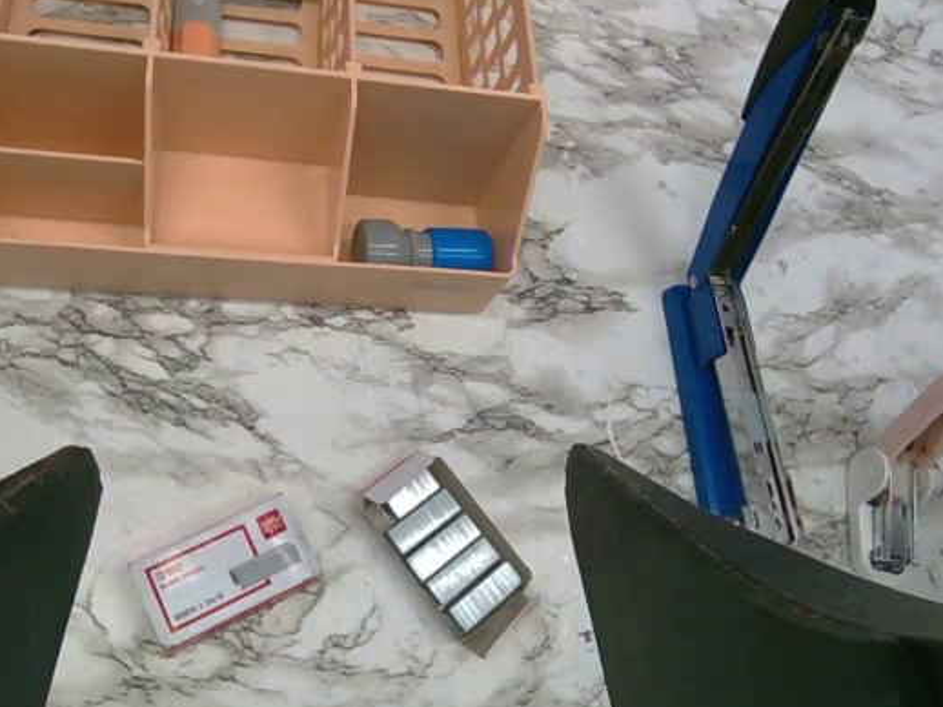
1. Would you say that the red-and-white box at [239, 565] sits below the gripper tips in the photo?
yes
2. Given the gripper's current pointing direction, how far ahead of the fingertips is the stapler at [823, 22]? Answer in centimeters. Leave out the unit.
23.1
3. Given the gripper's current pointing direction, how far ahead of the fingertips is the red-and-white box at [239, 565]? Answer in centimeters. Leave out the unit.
6.0
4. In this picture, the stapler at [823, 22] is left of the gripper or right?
right
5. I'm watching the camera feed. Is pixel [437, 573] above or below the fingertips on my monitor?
below
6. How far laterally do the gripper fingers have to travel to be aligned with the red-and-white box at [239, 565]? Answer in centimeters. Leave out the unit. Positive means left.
+4.4
